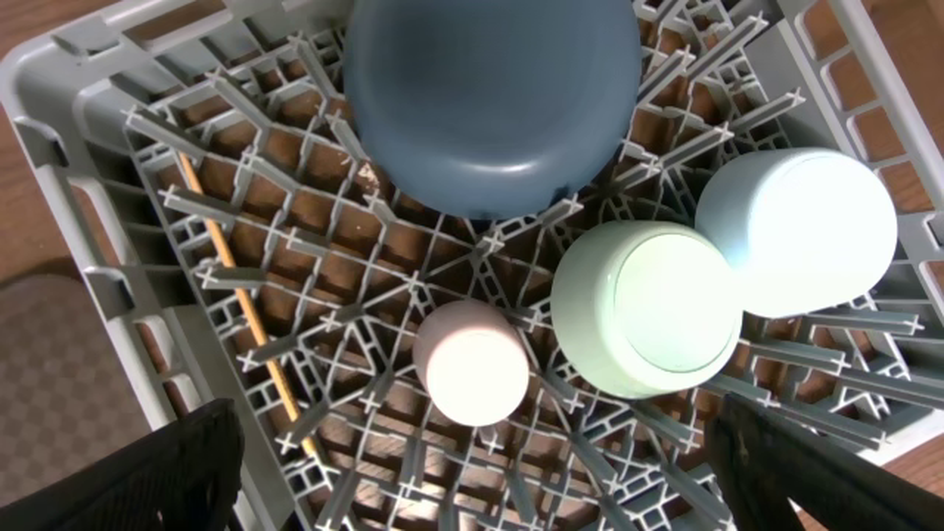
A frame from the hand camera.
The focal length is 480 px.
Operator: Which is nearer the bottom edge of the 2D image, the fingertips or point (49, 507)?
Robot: point (49, 507)
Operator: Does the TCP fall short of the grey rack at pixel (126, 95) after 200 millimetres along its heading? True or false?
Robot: true
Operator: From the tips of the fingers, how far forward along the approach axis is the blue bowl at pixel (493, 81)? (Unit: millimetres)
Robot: approximately 227 millimetres
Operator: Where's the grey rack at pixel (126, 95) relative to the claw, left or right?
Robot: left
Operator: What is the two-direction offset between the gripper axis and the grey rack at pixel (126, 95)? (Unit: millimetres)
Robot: 239 millimetres left / 41 millimetres up
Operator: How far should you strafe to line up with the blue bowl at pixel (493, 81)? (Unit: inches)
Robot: 0.5 inches right
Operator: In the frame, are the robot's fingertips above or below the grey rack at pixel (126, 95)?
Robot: below
